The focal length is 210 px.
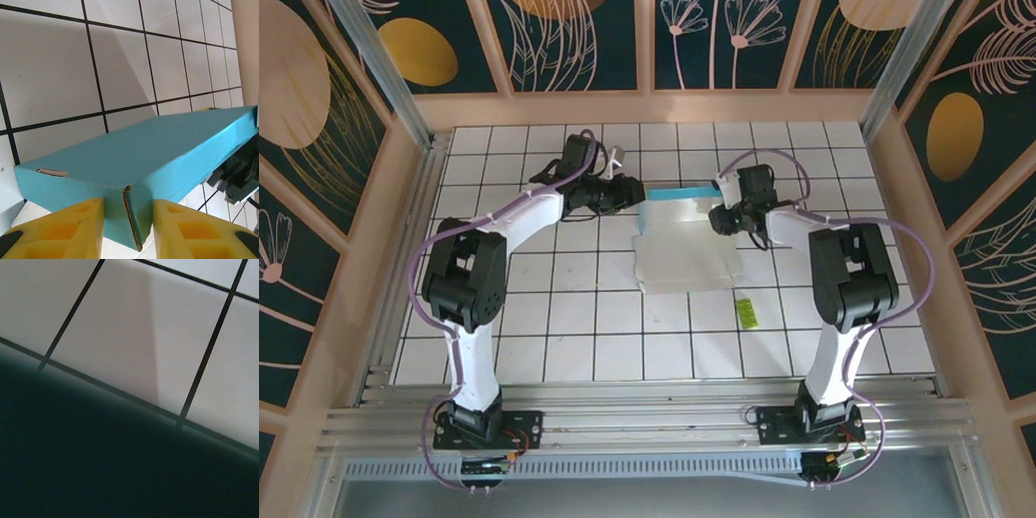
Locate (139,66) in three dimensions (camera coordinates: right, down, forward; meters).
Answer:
(0.013, -0.085, 0.288)

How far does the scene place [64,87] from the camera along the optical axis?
206 millimetres

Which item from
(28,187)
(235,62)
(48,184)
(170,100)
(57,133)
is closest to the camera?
(48,184)

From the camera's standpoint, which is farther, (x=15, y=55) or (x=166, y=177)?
(x=15, y=55)

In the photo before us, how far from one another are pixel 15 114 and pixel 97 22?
139 mm

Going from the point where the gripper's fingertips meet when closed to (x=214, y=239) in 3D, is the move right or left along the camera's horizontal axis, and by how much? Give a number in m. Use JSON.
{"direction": "right", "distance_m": 0.025}

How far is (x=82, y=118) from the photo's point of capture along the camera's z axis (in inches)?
8.62

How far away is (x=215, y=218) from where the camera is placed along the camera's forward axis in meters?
0.071

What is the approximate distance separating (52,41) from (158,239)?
19.1cm

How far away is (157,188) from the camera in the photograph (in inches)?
3.90

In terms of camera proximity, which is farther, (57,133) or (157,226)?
(57,133)

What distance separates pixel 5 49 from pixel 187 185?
171 mm

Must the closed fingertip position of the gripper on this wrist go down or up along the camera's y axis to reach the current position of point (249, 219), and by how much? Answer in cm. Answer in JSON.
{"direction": "down", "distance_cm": 21.1}

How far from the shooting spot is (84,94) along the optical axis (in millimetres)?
222

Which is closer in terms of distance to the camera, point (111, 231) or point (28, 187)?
point (111, 231)

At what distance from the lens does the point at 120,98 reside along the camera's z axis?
25.9 centimetres

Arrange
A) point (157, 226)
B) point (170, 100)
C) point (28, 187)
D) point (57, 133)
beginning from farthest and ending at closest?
point (170, 100)
point (57, 133)
point (28, 187)
point (157, 226)

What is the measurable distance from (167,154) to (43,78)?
0.444 feet

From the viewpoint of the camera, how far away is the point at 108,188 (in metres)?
0.091

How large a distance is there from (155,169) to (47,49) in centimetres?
16.0

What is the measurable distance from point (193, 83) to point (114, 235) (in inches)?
13.72

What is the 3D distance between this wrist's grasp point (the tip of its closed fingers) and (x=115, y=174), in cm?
1.8

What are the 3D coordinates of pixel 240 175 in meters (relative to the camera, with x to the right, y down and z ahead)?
(0.114, 0.047, 0.220)

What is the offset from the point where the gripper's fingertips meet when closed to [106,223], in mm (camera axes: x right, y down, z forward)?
(-10, 8, 3)

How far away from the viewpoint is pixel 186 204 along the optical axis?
35.4 cm

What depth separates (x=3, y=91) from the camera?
0.547ft

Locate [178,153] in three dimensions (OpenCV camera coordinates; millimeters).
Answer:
(27, 13, 120)
